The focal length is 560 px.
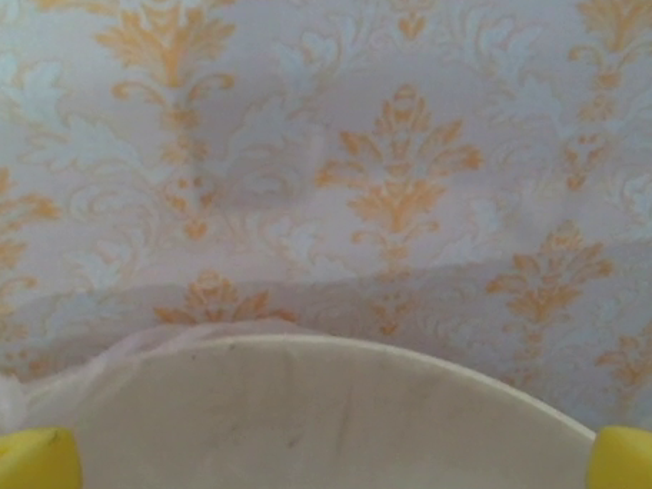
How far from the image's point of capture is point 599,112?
0.196 meters

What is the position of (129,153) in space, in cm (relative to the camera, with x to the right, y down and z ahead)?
(-5.9, -2.7, 16.9)

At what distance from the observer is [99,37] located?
0.149 metres

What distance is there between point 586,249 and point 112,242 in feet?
0.616

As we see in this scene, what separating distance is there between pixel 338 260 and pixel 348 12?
8.8 cm

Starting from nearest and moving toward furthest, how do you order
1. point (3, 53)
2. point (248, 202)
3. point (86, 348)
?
point (3, 53)
point (248, 202)
point (86, 348)

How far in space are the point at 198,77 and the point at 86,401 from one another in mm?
111

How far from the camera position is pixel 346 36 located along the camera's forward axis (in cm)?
16.2

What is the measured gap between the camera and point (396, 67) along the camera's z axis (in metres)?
0.171

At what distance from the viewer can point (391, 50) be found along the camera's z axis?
0.549 feet

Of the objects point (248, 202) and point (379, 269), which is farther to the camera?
point (379, 269)

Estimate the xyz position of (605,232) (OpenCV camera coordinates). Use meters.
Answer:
(0.117, -0.005, 0.231)

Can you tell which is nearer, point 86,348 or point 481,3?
point 481,3

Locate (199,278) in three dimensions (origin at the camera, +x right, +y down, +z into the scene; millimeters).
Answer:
(-45, 12, 201)

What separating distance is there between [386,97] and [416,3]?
29 millimetres

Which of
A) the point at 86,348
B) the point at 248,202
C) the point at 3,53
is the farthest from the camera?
the point at 86,348

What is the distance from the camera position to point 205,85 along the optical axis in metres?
0.162

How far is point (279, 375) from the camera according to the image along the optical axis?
0.658 ft

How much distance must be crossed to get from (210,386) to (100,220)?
2.70 inches

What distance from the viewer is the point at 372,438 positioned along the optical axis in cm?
21.1

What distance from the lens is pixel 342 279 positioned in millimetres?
216

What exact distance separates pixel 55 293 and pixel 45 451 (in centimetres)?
12.0
